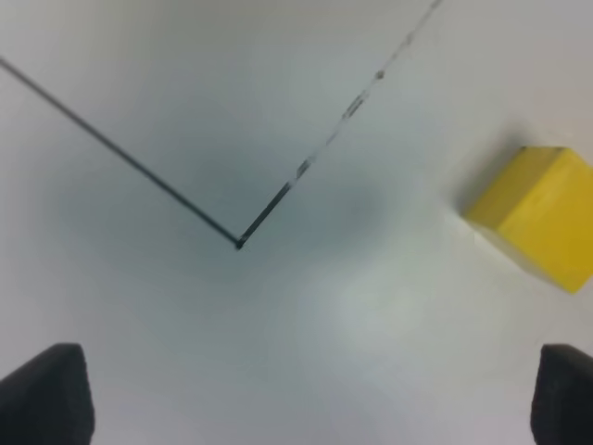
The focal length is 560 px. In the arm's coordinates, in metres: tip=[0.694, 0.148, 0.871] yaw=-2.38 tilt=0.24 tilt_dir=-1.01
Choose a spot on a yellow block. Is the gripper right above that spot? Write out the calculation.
Yellow block: pixel (537, 213)
Spot straight below the gripper: (292, 238)
Gap right in the image ≈ 0.099 m
Gap up in the image ≈ 0.016 m
Image right, in the arm's axes = (cos(yaw), sin(yaw)) = (cos(-2.38), sin(-2.38)) = (-0.724, -0.690)
Image up, in the arm's axes = (-sin(yaw), cos(yaw)) = (0.690, -0.724)
Move = gap right × image right + gap up × image up = 0.099 × (-0.724, -0.690) + 0.016 × (0.690, -0.724) = (-0.061, -0.080) m
New position = tip + move = (0.694, 0.148) + (-0.061, -0.080) = (0.633, 0.068) m
Length of the move = √((-0.061)² + (-0.080)²) = 0.101 m
Lined up (within 0.02 m)? 0.101 ≥ 0.02, so no
